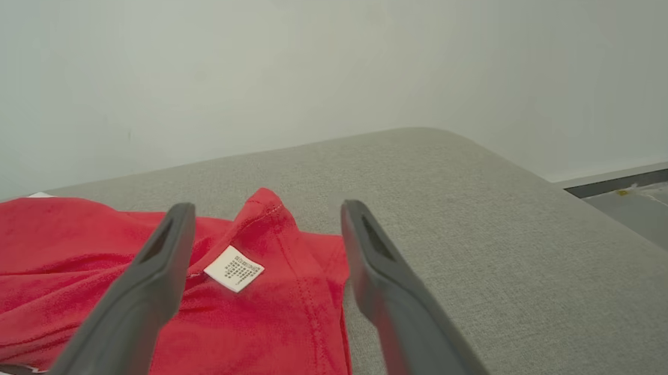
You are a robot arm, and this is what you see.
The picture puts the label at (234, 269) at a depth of twenty-four centimetres.
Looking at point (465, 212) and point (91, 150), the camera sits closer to point (465, 212).
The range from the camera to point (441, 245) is thirty centimetres.
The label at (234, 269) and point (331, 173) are twenty centimetres apart.
